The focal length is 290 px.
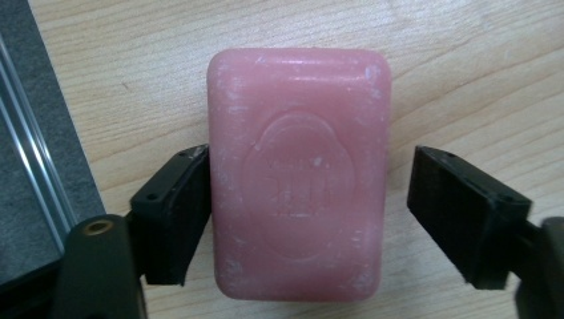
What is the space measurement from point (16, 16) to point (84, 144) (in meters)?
0.968

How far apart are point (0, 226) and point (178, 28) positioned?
1.104 m

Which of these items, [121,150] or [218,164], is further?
[121,150]

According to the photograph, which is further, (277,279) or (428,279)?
(428,279)

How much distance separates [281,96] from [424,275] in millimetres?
94

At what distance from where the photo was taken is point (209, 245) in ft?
0.391

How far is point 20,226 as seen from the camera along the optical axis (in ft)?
2.757

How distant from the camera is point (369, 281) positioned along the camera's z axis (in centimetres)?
8.8

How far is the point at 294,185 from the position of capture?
0.278ft

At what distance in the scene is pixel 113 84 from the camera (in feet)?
0.365

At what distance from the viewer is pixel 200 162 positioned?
0.265ft

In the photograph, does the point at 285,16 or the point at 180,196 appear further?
the point at 285,16

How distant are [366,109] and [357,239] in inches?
1.51

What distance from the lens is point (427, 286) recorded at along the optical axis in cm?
11.7

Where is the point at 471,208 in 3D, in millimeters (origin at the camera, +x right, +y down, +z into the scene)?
(45, 12, 69)

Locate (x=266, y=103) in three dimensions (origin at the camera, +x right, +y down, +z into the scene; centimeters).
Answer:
(-0.4, -1.6, 8.1)

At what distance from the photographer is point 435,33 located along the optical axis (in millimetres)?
103

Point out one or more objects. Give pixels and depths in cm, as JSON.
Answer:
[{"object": "metal floor rail", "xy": [33, 173], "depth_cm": 81.7}]
